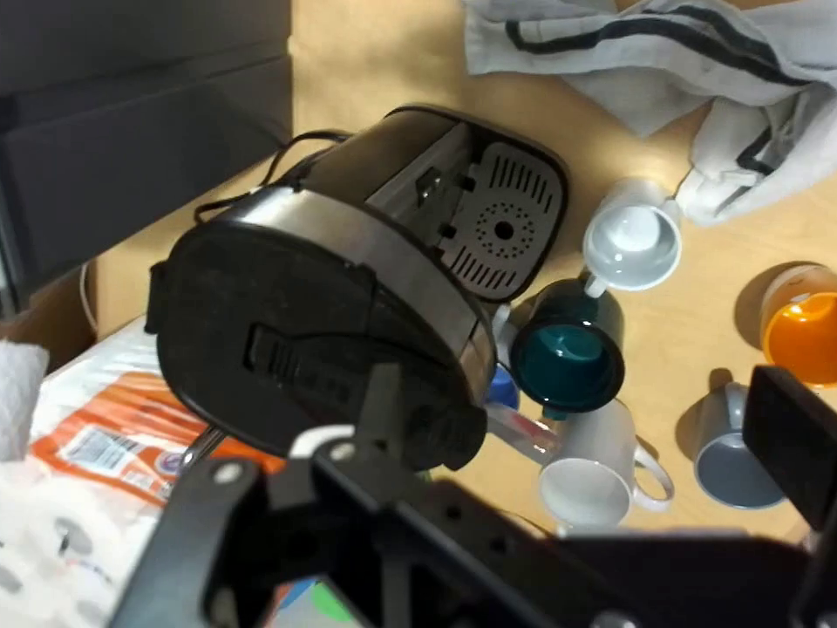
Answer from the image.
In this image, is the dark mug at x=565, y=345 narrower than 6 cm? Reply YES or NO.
NO
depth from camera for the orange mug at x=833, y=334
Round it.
Roughly 53 cm from the viewpoint.
